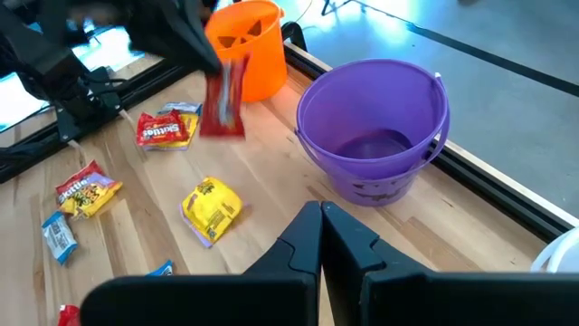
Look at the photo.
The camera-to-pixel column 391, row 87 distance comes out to 335 mm.
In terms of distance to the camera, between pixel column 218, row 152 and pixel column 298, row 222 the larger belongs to pixel column 218, row 152.
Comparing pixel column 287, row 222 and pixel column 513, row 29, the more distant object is pixel column 513, row 29.
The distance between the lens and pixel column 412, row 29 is 1970 mm.
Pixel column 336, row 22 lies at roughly 2247 mm from the camera.
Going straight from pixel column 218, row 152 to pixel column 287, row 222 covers 174 mm.
